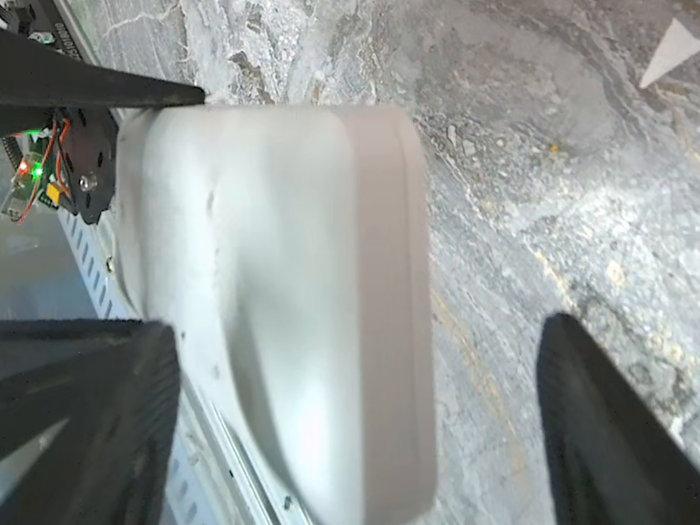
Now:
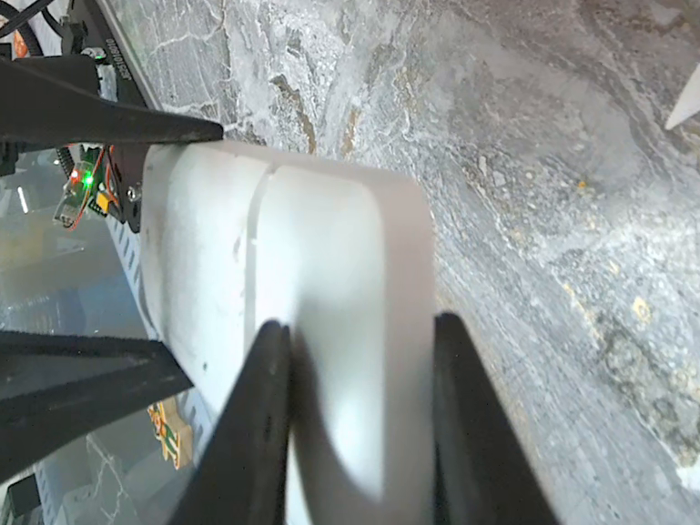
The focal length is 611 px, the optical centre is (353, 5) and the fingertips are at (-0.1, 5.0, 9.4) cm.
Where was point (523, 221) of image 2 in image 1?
[494, 190]
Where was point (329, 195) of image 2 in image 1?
[308, 132]
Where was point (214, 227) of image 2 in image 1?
[190, 188]
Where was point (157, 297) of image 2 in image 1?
[134, 271]
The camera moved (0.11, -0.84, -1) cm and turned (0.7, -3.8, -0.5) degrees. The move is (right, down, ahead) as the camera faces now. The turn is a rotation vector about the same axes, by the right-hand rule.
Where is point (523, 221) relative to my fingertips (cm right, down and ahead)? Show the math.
Match in image 1: (494, 190)
Lens distortion: small, but non-square pixels can throw off triangulation
Depth ≈ 19.7 cm
Right of the camera ≈ 5.5 cm
Down from the camera ≈ 6.6 cm
From the fingertips = (right, down, depth) − fingertips = (5.5, 6.6, 19.7) − (-0.1, 5.0, 9.4) = (5.6, 1.6, 10.3) cm
Would closing now pinch that exact spot? no
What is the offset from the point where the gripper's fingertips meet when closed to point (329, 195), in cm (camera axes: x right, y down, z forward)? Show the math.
Match in image 1: (308, 132)
Lens distortion: small, but non-square pixels can throw off triangulation
Depth ≈ 9.6 cm
Right of the camera ≈ -0.4 cm
Down from the camera ≈ 2.8 cm
From the fingertips = (right, down, depth) − fingertips = (-0.4, 2.8, 9.6) − (-0.1, 5.0, 9.4) = (-0.3, -2.2, 0.2) cm
Would closing now pinch that exact spot? no
